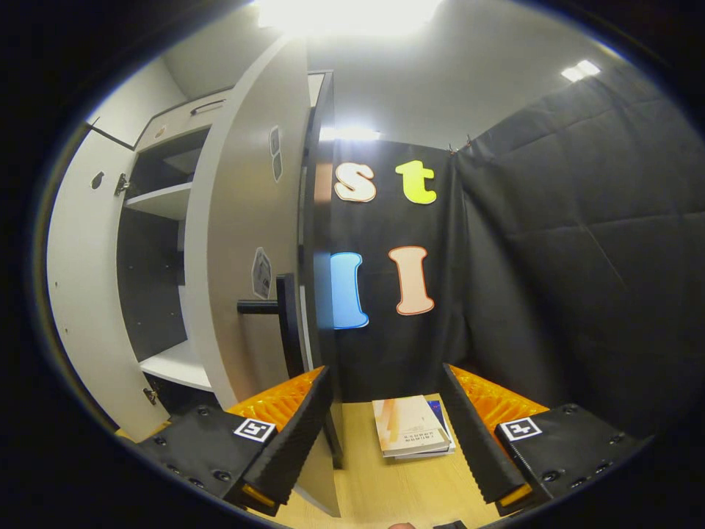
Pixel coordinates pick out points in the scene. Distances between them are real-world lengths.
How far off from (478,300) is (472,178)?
66.6cm

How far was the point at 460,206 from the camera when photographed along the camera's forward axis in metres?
1.042

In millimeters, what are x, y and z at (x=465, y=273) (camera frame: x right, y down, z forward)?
(531, 48, 1001)

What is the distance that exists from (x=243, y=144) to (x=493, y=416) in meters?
0.225

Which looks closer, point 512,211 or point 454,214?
point 512,211

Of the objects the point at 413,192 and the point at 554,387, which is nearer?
the point at 554,387

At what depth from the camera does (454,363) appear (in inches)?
36.34

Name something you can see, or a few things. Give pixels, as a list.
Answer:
- table (399, 492)

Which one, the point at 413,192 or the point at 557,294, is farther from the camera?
the point at 413,192

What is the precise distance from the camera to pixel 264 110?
0.474 ft

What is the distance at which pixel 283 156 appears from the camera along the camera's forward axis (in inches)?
9.37

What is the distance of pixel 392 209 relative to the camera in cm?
100.1

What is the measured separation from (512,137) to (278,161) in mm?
964

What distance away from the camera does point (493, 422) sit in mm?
63

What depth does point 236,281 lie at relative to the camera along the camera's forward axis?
136mm

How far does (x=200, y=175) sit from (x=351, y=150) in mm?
1085

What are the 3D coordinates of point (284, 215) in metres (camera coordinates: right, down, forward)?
(-0.082, -0.066, 0.266)

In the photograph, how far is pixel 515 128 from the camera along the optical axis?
2.050ft
